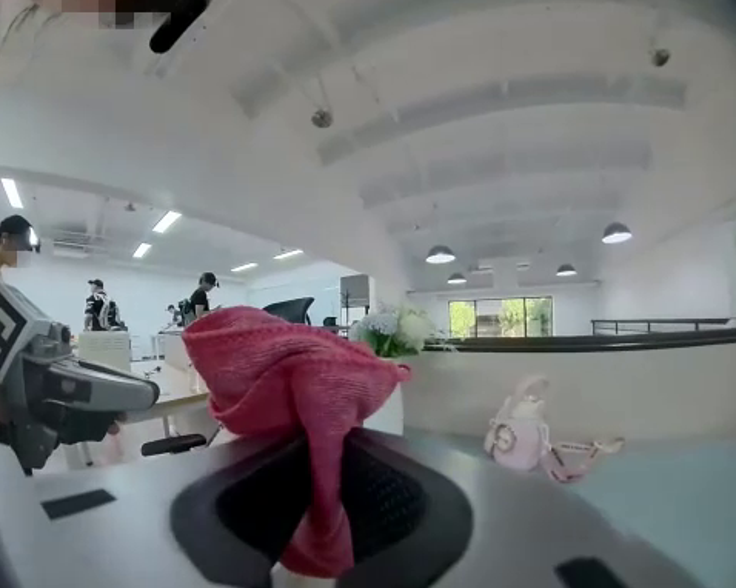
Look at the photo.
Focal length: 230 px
Point (387,234) closer than 8.2m to the lens? Return a boolean.
true

I need to know: is point (247,148) nearer the camera than point (294,317) is? Return a boolean.
false

Depth to point (322,511), please. Use a full sentence.
In camera coordinates, point (322,511) has a depth of 0.08m.

